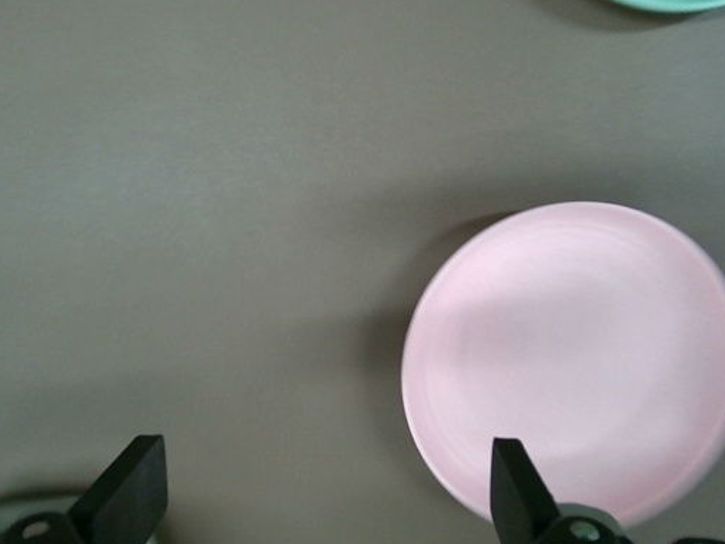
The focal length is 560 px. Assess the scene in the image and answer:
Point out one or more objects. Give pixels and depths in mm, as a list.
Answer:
- pale pink plate (575,357): 340 mm

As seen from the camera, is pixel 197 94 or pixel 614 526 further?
pixel 614 526

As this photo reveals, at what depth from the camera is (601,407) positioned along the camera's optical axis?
34.3 cm

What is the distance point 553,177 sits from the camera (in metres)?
0.332

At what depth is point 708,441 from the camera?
13.02 inches

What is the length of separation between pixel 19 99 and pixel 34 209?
6.5 cm

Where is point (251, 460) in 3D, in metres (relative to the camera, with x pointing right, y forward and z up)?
(-0.071, 0.355, -0.120)

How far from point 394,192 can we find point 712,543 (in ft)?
0.840

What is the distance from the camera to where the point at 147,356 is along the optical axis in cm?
34.5

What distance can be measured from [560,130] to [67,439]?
36.1 cm

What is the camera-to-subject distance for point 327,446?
0.354 metres

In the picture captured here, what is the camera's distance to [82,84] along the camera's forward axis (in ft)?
1.056

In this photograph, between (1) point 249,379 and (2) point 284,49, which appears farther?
(1) point 249,379

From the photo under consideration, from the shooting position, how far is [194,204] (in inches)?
13.07

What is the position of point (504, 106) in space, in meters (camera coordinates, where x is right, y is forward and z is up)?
(0.084, 0.326, 0.098)

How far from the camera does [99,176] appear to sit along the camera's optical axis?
0.329 m

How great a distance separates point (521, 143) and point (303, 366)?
0.624 feet
